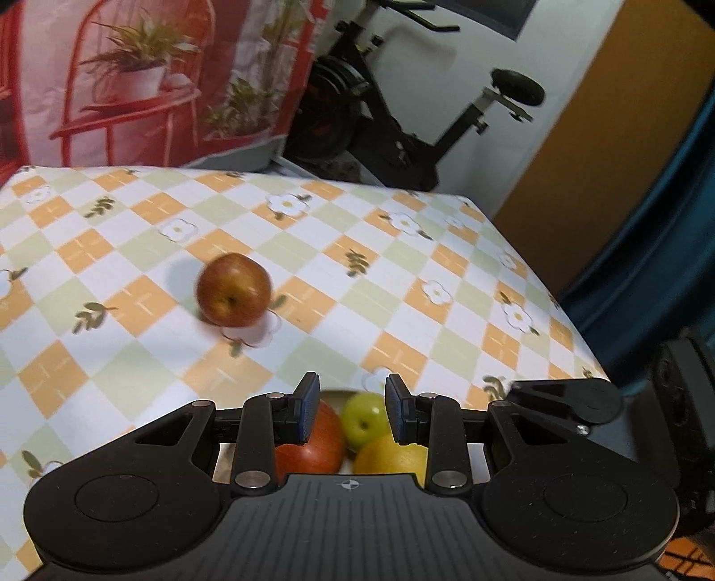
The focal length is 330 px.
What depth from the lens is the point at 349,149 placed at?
52.45 inches

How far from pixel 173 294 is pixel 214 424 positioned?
0.236 meters

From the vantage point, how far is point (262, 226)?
15.31 inches

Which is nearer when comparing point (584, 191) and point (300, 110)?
point (584, 191)

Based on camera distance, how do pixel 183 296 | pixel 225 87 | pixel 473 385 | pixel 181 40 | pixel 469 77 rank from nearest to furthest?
pixel 183 296 → pixel 473 385 → pixel 181 40 → pixel 225 87 → pixel 469 77

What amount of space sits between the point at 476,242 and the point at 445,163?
102.6 cm

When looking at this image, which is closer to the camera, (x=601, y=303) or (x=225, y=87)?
(x=601, y=303)

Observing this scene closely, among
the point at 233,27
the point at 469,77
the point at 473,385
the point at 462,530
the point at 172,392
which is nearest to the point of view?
the point at 462,530

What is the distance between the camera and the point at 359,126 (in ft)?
4.059

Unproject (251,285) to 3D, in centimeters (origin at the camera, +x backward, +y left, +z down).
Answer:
(-26.0, 7.9, -1.3)

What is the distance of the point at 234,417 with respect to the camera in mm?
94

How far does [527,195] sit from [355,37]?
889 millimetres

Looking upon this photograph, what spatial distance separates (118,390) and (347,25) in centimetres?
138.6

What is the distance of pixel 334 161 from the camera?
4.834 ft

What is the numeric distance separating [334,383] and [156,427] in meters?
0.213

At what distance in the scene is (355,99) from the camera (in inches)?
44.95

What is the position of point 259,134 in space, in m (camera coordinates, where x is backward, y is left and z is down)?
(-1.117, 0.345, -0.631)

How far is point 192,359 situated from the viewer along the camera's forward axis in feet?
0.826

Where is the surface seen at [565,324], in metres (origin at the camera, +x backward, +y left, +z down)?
(-0.479, -0.360, 0.038)

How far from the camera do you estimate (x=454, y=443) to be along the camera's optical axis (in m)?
0.074

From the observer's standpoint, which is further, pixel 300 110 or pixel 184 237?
pixel 300 110

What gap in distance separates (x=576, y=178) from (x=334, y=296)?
0.780 m

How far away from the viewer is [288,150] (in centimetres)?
140.9
